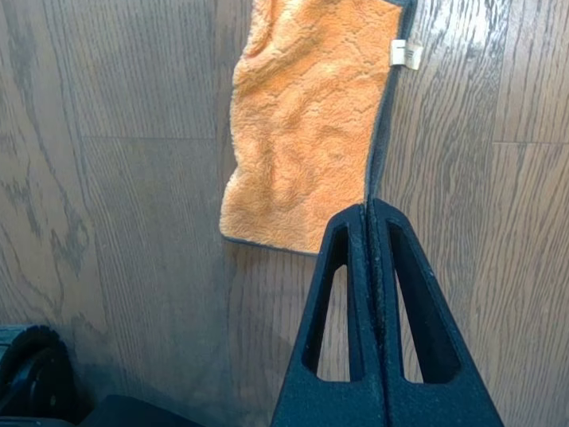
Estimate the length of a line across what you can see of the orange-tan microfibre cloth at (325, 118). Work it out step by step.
Real span ≈ 14.1 cm
Endpoints: (232, 99), (388, 131)
Span in the image = √((388 − 232)² + (131 − 99)²) = 159 px
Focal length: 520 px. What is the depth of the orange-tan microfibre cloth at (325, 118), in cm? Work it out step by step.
Distance = focal length × real span ÷ span in the image = 520 × 14.1 ÷ 159 = 46.1 cm
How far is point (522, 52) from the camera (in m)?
0.434
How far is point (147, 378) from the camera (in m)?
0.572
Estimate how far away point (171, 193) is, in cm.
49.3
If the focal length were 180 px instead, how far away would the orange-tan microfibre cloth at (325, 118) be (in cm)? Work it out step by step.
Distance = focal length × real span ÷ span in the image = 180 × 14.1 ÷ 159 = 16.0 cm
